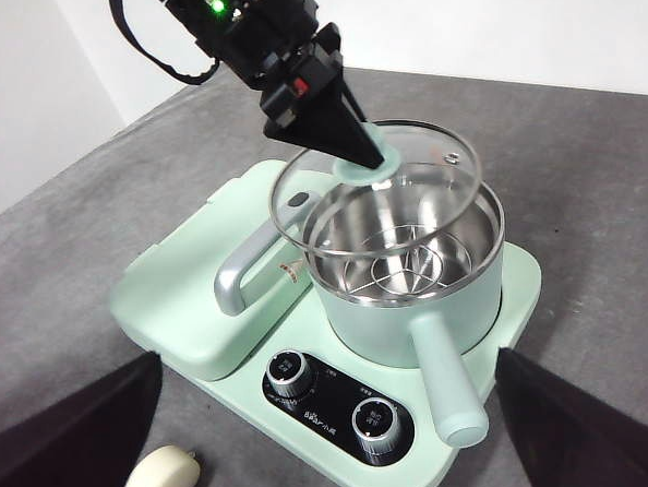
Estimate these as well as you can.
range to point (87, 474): 0.092 m
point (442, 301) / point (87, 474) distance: 0.271 m
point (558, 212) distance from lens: 0.541 m
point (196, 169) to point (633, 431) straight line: 0.764 m
